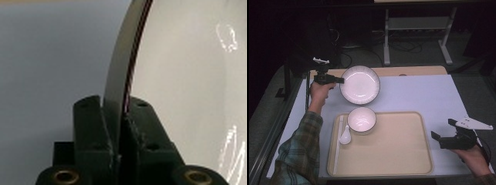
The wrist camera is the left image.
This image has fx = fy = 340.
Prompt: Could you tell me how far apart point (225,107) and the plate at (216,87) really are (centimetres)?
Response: It comes to 1.4 cm.

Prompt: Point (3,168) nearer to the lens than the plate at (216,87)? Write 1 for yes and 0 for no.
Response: 1

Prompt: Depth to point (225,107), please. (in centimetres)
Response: Maybe 20.4 cm.

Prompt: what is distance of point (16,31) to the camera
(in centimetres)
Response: 22.0 cm or so.

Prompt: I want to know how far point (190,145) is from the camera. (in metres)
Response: 0.188 m.

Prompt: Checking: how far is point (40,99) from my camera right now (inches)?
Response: The camera is 8.0 in from point (40,99).

